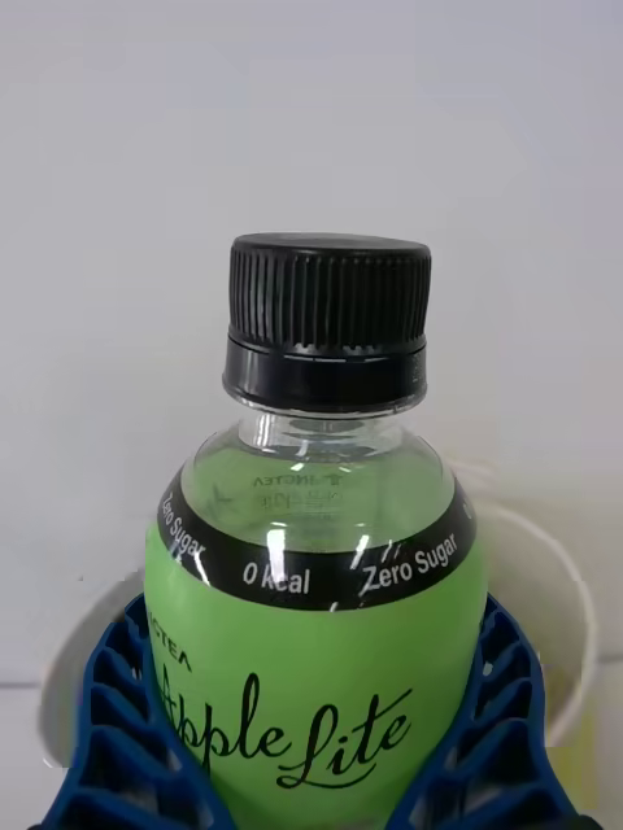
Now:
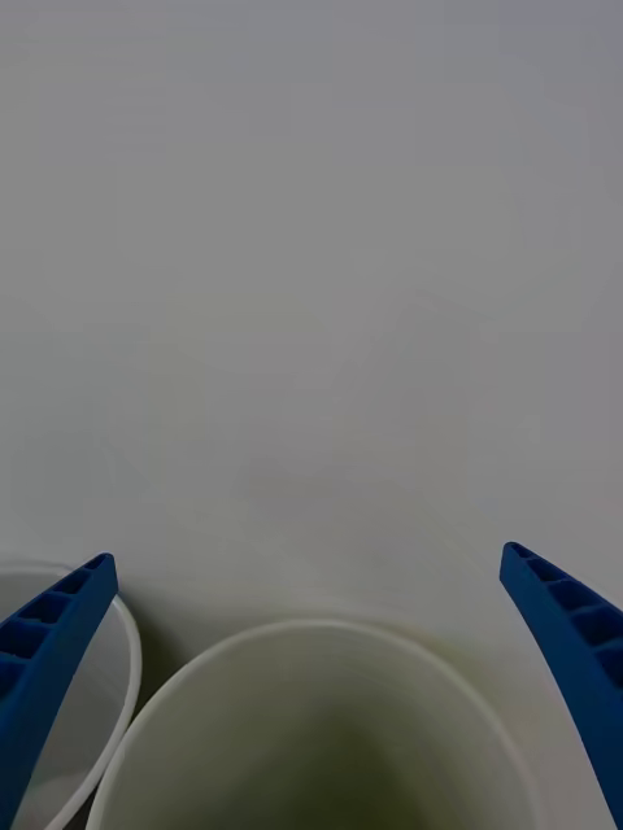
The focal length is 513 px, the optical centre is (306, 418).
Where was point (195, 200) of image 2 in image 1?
[196, 246]
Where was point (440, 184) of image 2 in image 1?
[353, 169]
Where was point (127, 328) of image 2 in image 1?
[183, 350]
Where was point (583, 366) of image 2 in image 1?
[506, 255]
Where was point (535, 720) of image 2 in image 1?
[593, 544]
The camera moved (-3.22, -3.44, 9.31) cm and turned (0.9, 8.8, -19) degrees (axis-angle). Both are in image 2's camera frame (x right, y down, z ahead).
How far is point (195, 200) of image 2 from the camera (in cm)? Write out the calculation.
In image 1: (196, 246)
Lens distortion: small
Corrected for the turn = (196, 246) rotated by (-0.9, -8.8, 19) degrees = (177, 208)
Shift in x = 177 - 195 = -18 px
Pixels from centre = 177 - 306 = -129 px
Depth = (focal length * move right - pixels from centre * move ahead) / shift = (513 * (-3.22) - (-129) * 9.31) / (-18) = (-1651.86 - (-1200.99)) / (-18) = -450.87 / (-18) = 25.0 cm
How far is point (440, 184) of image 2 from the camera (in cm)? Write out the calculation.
In image 1: (353, 169)
Lens distortion: small
Corrected for the turn = (353, 169) rotated by (-0.9, -8.8, 19) degrees = (351, 198)
Shift in x = 351 - 440 = -89 px
Pixels from centre = 351 - 306 = 45 px
Depth = (focal length * move right - pixels from centre * move ahead) / shift = (513 * (-3.22) - 45 * 9.31) / (-89) = (-1651.86 - 418.95) / (-89) = -2070.81 / (-89) = 23.3 cm
